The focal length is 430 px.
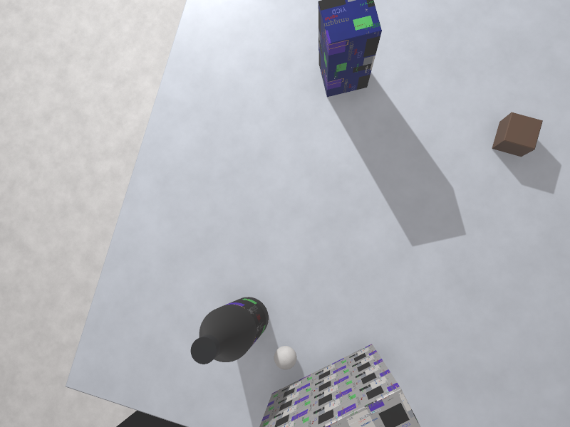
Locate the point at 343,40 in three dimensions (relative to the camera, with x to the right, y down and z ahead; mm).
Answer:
(84, -251, 622)

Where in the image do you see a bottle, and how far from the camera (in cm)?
(230, 331), 55.8 cm

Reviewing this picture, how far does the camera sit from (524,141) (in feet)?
2.39

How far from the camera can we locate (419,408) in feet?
2.44

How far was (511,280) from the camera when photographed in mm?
755

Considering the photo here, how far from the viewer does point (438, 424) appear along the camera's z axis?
2.419 feet

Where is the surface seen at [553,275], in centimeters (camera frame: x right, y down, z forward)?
(46.9, 10.8, 75.1)

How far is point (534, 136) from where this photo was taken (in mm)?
729

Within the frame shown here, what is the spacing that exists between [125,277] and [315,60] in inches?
21.77

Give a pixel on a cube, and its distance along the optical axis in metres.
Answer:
(517, 134), 0.732 metres

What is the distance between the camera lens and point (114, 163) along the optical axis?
1.75 meters

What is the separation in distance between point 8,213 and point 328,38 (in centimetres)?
166.7

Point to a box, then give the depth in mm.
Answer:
[347,43], 634 mm

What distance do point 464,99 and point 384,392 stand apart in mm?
560

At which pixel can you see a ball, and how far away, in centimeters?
(285, 357), 73.3 centimeters

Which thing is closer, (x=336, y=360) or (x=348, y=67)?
(x=348, y=67)

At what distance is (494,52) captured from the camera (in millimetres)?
806

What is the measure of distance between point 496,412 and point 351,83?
62.6 cm

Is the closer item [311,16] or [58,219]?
[311,16]

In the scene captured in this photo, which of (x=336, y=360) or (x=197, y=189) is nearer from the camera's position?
(x=336, y=360)

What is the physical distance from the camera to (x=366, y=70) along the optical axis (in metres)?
0.74
